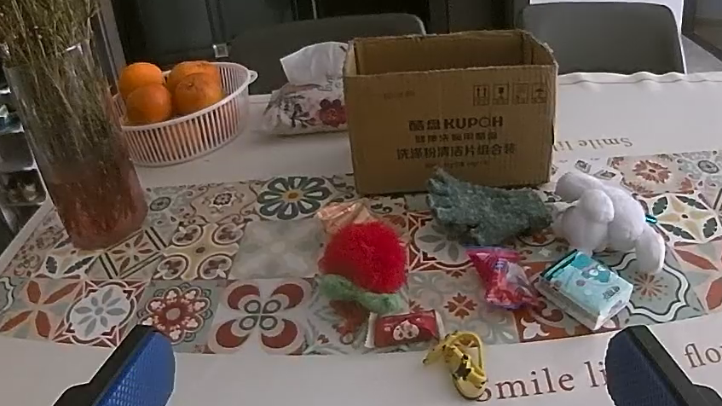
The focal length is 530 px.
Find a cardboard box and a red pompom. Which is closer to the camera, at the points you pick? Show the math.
Cardboard box: at (464, 103), depth ≈ 54.9 cm
Red pompom: at (364, 253), depth ≈ 43.4 cm
Compare the depths: 43.4 < 54.9
Answer: red pompom
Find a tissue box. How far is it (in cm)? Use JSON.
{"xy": [577, 284], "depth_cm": 42.9}
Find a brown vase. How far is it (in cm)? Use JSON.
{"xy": [61, 95], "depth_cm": 47.9}
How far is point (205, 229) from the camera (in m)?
0.594
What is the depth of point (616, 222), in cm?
46.9
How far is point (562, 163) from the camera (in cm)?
65.4
